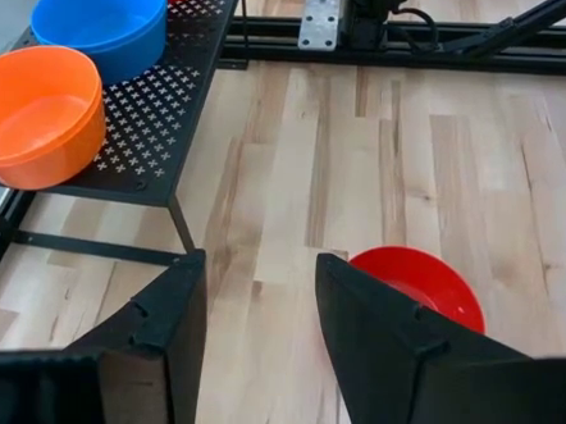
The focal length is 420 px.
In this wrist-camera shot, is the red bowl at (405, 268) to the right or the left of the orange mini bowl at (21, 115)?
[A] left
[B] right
[B]
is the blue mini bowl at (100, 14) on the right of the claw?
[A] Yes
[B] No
[B]
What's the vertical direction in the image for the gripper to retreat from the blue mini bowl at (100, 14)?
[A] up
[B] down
[B]
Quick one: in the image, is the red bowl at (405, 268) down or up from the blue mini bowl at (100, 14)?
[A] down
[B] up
[A]
